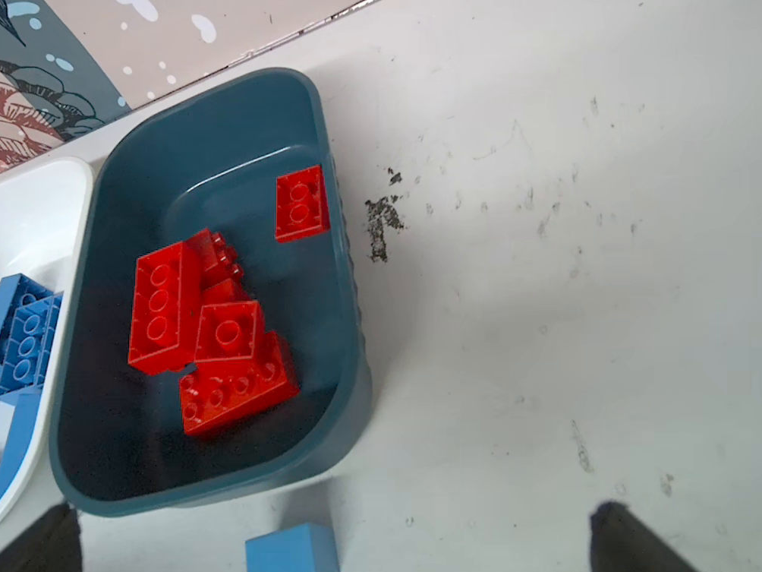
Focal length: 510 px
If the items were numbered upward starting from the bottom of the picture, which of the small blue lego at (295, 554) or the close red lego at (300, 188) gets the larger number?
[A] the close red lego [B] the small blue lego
[A]
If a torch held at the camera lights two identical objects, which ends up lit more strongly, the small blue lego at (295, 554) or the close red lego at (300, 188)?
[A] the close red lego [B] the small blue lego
[B]
